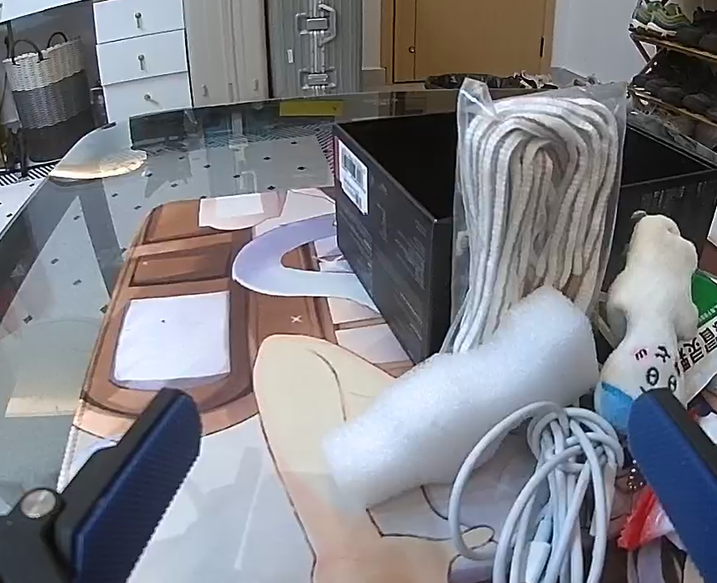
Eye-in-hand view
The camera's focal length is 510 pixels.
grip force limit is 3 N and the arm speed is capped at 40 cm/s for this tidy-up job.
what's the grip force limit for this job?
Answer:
the grip force limit is 3 N.
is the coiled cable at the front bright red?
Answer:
no, the coiled cable is white.
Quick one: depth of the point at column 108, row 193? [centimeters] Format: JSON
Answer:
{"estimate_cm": 38.2}
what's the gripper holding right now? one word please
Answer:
nothing
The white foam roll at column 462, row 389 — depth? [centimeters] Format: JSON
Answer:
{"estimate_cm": 14.7}
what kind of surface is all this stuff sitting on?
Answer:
a glass-topped table with a printed mat
